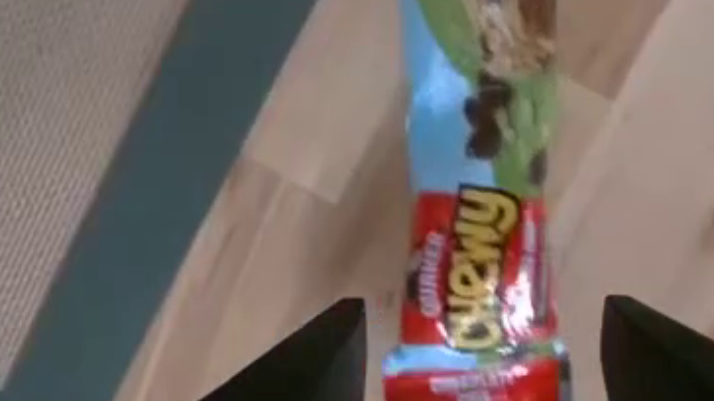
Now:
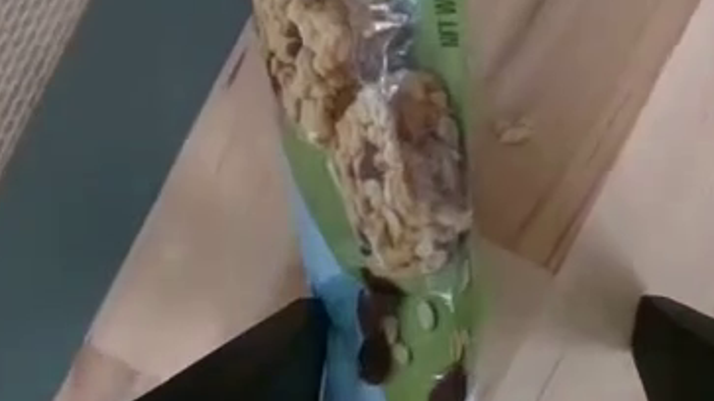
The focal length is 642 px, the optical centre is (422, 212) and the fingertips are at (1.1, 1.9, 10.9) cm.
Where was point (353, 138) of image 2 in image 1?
out of view
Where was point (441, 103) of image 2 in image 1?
out of view
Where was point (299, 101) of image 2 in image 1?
out of view
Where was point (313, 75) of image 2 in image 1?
out of view
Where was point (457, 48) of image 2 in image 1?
out of view
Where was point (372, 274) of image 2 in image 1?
[490, 74]
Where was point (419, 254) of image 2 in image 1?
[526, 62]
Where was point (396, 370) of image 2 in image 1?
[503, 147]
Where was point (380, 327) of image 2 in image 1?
[491, 115]
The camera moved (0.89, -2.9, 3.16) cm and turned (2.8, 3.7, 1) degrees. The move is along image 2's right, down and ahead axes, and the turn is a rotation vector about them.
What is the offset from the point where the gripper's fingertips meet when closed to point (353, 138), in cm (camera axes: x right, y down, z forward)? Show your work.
In image 1: out of view, so can't triangulate
Depth by eye ≈ 9.0 cm
Right of the camera = (x - centre x) * depth / focal length = (353 - 422) * 9.0 / 642 = -1.0 cm
Down from the camera = (y - centre y) * depth / focal length = (138 - 212) * 9.0 / 642 = -1.0 cm
From the fingertips = (right, down, depth) - fingertips = (-1.0, -1.0, 9.0) - (1.1, 1.9, 10.9) = (-2.1, -2.9, -1.9) cm
If I closed now, would that point be between the fingertips? no
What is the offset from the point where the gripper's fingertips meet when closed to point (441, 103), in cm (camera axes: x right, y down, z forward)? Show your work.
In image 1: out of view, so can't triangulate
Depth by eye ≈ 9.1 cm
Right of the camera = (x - centre x) * depth / focal length = (441 - 422) * 9.1 / 642 = 0.3 cm
Down from the camera = (y - centre y) * depth / focal length = (103 - 212) * 9.1 / 642 = -1.5 cm
From the fingertips = (right, down, depth) - fingertips = (0.3, -1.5, 9.1) - (1.1, 1.9, 10.9) = (-0.8, -3.4, -1.8) cm
If I closed now, would that point be between the fingertips? no
